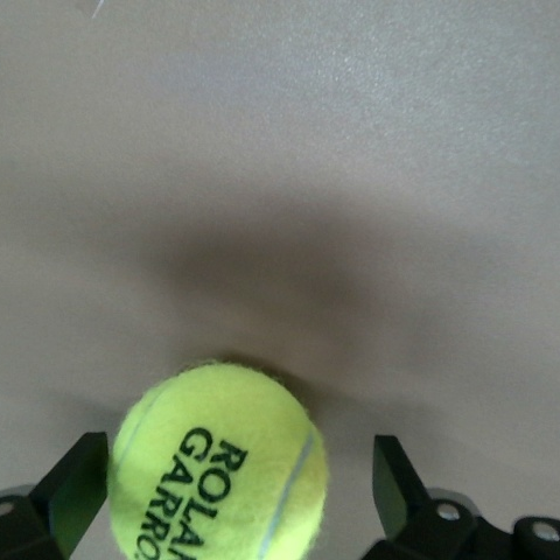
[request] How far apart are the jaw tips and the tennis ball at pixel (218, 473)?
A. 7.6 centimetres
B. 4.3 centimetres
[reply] B.
